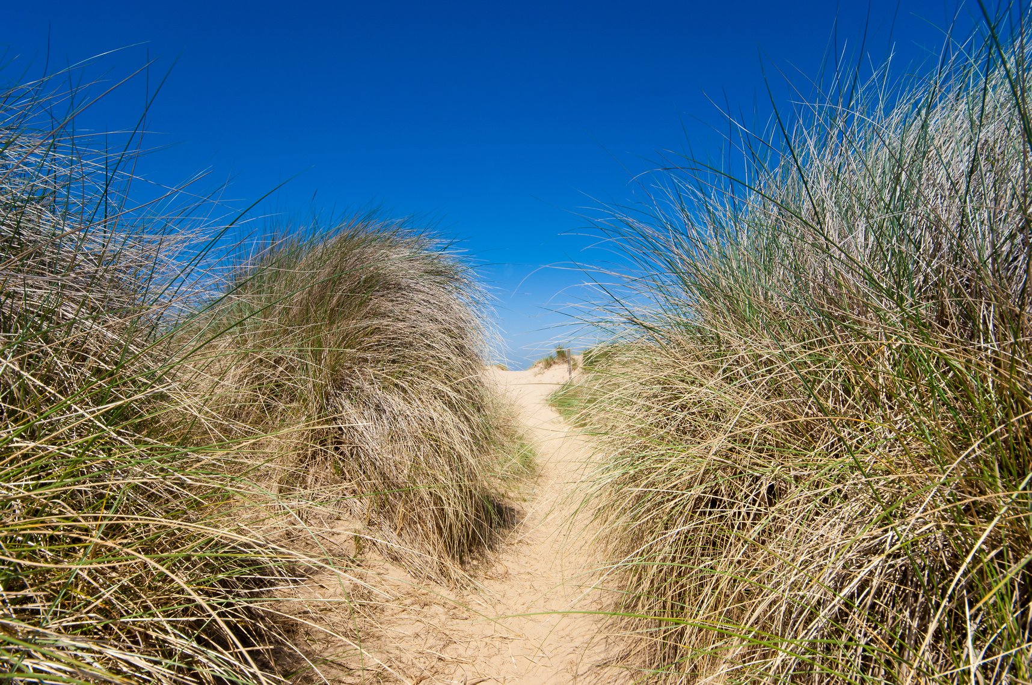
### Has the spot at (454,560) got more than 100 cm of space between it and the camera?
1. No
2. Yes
2

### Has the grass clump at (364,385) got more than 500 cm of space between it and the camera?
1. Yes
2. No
2

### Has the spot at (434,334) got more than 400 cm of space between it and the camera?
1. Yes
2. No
2

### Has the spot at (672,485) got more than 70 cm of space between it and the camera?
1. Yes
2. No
1

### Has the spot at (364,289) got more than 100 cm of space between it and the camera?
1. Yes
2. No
1

